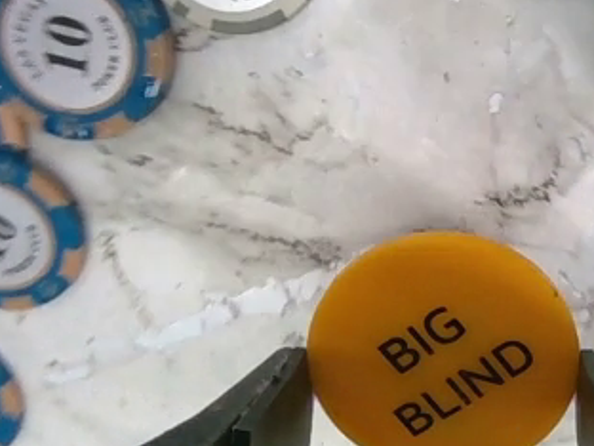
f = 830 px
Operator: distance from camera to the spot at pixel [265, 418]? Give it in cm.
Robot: 11.3 cm.
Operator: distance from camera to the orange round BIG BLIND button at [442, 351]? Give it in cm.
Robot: 14.3 cm.
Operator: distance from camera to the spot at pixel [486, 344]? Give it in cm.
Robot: 14.1 cm.
